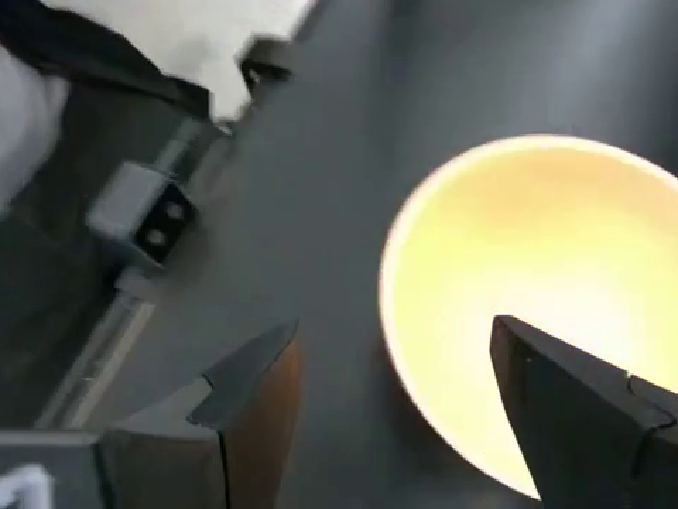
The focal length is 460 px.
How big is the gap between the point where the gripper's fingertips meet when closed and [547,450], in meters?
0.04

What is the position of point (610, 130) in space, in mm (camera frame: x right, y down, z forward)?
(182, -83, 295)

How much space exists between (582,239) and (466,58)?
6.88 inches

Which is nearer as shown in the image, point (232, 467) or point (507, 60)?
point (232, 467)

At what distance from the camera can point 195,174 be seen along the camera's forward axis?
276 mm

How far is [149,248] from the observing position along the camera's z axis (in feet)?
0.80

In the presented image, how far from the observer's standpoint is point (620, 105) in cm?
30.3

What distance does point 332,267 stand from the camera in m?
0.27

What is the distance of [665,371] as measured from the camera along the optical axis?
0.637 ft

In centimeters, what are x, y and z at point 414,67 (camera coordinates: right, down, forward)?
(5.5, -13.6, 32.7)

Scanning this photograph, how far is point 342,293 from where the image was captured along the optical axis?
0.852ft

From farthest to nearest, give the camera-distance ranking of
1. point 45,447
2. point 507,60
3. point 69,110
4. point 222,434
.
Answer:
point 69,110 > point 507,60 > point 222,434 > point 45,447

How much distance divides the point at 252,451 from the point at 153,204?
0.20 m

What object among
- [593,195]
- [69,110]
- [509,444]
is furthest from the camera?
[69,110]

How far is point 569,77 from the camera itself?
1.034 ft

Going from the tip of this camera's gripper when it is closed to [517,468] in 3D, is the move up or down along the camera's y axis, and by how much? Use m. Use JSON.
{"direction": "down", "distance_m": 0.056}

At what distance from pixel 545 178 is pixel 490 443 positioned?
12.4cm

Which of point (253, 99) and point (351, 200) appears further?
point (253, 99)

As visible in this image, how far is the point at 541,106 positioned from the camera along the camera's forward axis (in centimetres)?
30.6

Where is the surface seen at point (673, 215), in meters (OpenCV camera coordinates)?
(0.148, -0.017, 0.194)

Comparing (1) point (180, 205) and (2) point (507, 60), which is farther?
(2) point (507, 60)

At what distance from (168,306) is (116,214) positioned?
0.06 meters

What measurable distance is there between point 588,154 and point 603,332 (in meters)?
0.09

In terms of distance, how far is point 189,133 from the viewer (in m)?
0.28

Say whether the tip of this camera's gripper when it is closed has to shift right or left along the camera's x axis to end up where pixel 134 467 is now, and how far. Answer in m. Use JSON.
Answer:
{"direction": "left", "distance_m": 0.031}

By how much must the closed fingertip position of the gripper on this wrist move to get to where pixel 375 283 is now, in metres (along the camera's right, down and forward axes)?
(0.007, -0.002, 0.152)

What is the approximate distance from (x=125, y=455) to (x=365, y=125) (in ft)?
0.96
